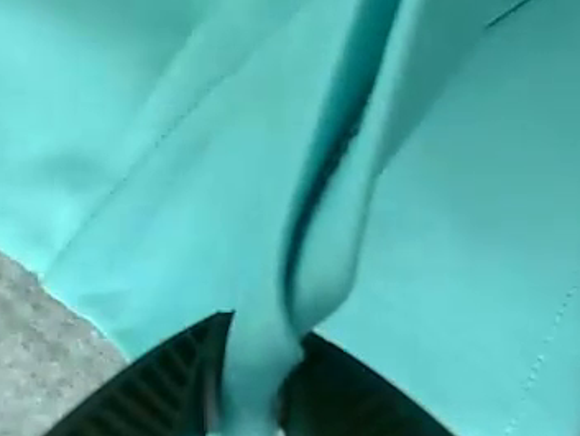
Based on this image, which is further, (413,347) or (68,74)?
(413,347)

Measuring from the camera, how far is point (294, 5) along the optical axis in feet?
0.49

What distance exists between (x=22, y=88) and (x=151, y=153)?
0.03 metres

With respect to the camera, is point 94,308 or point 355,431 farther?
point 94,308

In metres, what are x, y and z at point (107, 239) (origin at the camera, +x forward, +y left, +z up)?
(0.170, 0.042, -0.005)

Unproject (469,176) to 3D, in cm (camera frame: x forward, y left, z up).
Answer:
(17.0, -4.1, 0.9)

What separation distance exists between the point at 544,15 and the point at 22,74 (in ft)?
0.37

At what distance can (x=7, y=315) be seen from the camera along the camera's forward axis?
198 mm

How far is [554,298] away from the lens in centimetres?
17.6

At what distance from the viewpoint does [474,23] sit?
0.491 feet

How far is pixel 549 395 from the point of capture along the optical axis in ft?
0.60

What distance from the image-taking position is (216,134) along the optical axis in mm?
159

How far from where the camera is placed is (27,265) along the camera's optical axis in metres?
0.19

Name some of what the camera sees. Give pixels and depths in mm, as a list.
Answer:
- teal shirt (455, 60): 158 mm

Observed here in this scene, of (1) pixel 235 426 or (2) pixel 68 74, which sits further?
(2) pixel 68 74

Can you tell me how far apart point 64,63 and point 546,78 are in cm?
10.4

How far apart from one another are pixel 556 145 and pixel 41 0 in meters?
0.12

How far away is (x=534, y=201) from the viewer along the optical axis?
170 mm
